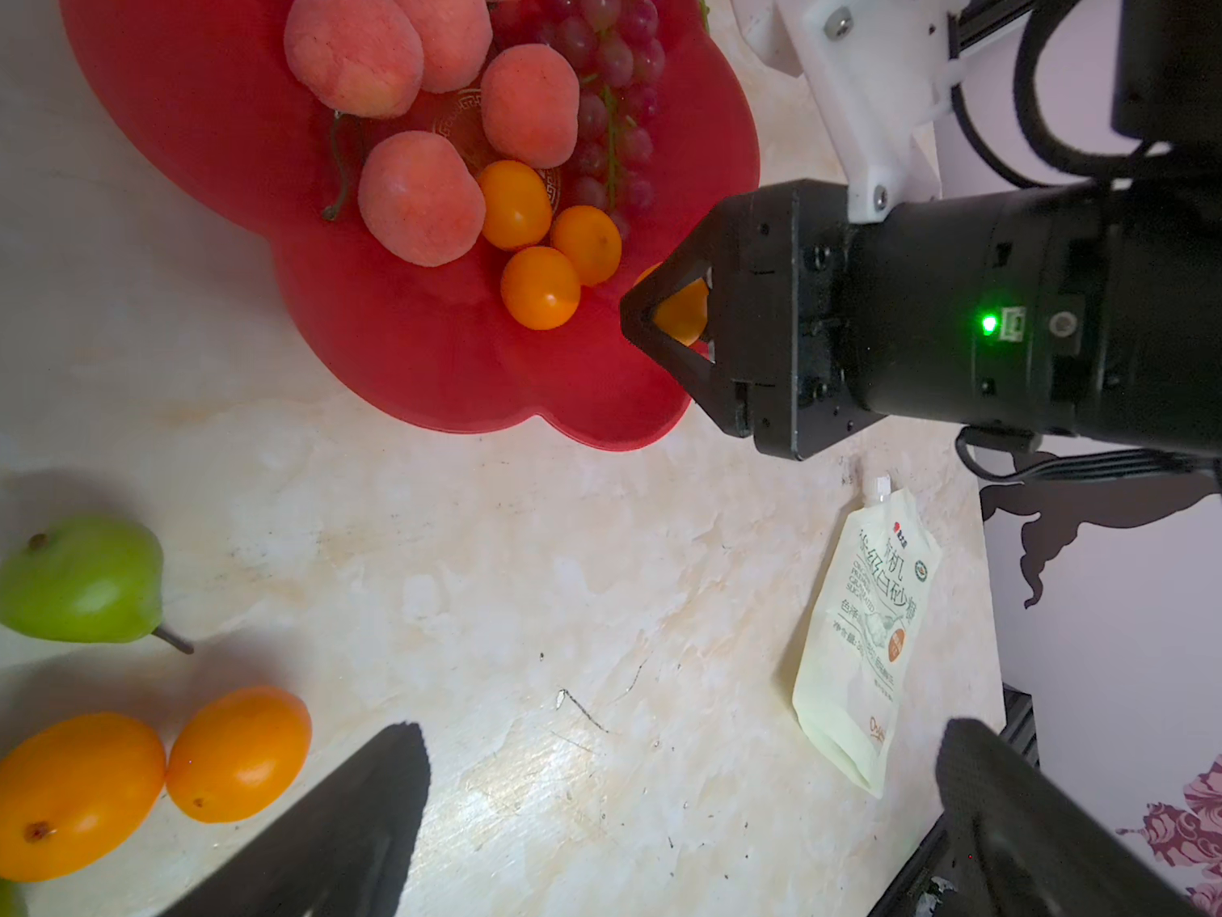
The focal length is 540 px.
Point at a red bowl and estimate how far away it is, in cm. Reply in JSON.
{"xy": [414, 333], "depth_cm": 19.3}
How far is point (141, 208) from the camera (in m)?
0.165
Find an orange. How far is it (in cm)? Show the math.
Location: (242, 747)
Edges: (198, 712), (281, 795)
Span in pixels = √((281 − 198)² + (795 − 712)²) = 117 px
Real span ≈ 3.2 cm
Depth = focal length × real span / span in pixels = 540 × 3.2 / 117 = 14.8 cm
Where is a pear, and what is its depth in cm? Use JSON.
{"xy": [80, 589], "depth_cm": 13.3}
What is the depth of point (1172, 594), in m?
0.546
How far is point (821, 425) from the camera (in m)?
0.149
